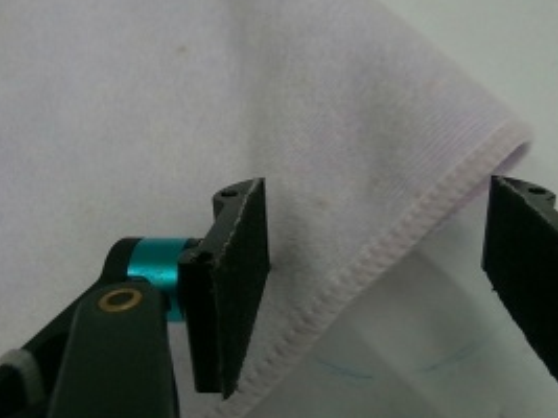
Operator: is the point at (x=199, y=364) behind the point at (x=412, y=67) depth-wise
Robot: No
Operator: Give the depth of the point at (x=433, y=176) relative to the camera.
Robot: 3.3 in
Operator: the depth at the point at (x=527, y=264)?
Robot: 2.9 in
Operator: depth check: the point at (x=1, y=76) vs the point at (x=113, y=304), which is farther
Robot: The point at (x=1, y=76)
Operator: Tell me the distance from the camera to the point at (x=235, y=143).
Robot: 4.2 in
